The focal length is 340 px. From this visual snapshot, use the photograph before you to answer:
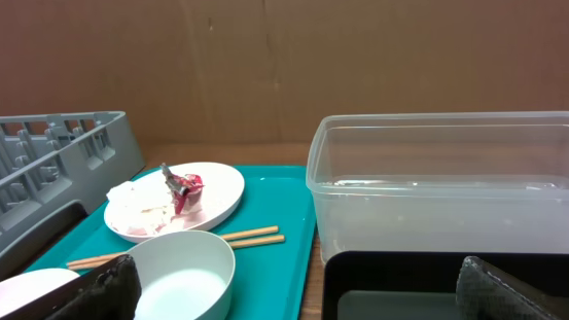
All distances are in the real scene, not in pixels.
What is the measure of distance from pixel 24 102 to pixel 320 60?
0.67 metres

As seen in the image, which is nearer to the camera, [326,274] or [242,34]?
[326,274]

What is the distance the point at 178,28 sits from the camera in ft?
1.94

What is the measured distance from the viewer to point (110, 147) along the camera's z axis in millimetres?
536

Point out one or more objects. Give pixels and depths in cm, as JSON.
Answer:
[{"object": "black tray", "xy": [402, 276], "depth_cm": 30.0}]

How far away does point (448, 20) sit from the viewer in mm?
491

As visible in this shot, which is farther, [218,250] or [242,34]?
[242,34]

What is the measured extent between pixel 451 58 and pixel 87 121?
63.6 cm

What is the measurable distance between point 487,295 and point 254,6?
0.56 metres

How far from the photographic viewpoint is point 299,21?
540mm

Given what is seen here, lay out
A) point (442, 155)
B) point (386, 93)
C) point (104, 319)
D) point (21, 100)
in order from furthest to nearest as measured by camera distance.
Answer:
point (21, 100) > point (386, 93) > point (442, 155) > point (104, 319)

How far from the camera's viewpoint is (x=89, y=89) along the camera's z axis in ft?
2.28

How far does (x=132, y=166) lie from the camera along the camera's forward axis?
1.898 feet

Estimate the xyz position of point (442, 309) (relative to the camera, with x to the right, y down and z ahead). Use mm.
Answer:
(138, 129, 286)

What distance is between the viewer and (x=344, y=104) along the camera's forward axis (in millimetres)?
590

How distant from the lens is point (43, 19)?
0.64 metres

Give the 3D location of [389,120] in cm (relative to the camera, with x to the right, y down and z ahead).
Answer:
(13.8, -5.1, 43.1)

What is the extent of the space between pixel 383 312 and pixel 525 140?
0.969 ft
